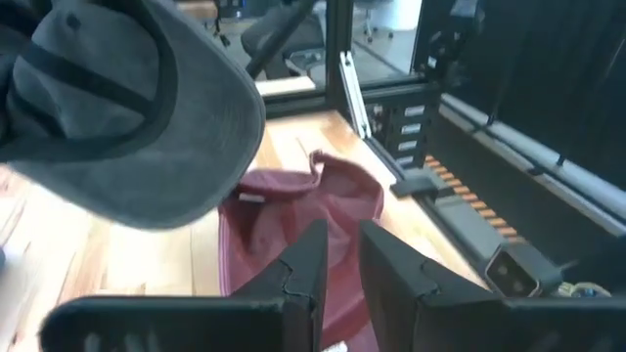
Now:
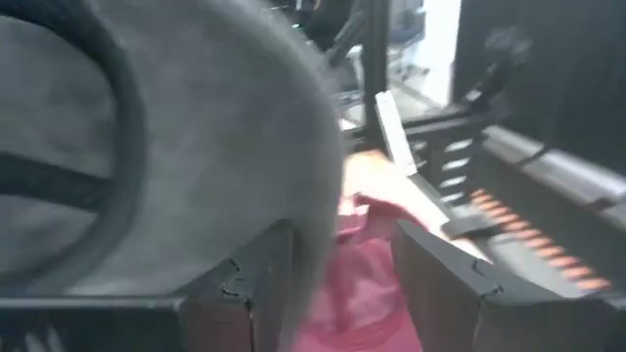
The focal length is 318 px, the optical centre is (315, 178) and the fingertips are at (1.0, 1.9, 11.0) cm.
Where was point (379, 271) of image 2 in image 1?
[333, 223]
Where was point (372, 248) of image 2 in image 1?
[327, 202]
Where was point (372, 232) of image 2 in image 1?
[327, 187]
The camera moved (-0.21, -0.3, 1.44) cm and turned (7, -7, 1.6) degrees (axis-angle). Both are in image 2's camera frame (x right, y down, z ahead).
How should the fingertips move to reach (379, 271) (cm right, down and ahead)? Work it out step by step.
In image 1: (333, 223)
Lens distortion: small
Corrected for the turn = (333, 223) rotated by (-7, 7, -1.6) degrees = (375, 263)
Shift in y = 263 - 271 = -8 px, too small to triangulate
Depth by eye ≈ 31.4 cm
Right of the camera = (x - centre x) × depth / focal length = (379 - 315) × 31.4 / 318 = 6.3 cm
Down from the camera = (y - centre y) × depth / focal length = (271 - 178) × 31.4 / 318 = 9.2 cm
Offset = (right, down, depth) - fingertips = (6.3, 9.2, 31.4) - (1.0, 1.9, 11.0) = (5.3, 7.3, 20.4) cm
Is that point where the fingertips would close? no
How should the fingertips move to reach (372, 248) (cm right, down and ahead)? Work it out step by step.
In image 1: (327, 202)
Lens distortion: small
Corrected for the turn = (327, 202) rotated by (-7, 7, -1.6) degrees = (368, 241)
Shift in y = 241 - 248 = -7 px, too small to triangulate
Depth by eye ≈ 33.6 cm
Right of the camera = (x - centre x) × depth / focal length = (372 - 315) × 33.6 / 318 = 6.0 cm
Down from the camera = (y - centre y) × depth / focal length = (248 - 178) × 33.6 / 318 = 7.4 cm
Offset = (right, down, depth) - fingertips = (6.0, 7.4, 33.6) - (1.0, 1.9, 11.0) = (5.0, 5.5, 22.6) cm
Is that point where the fingertips would close? no
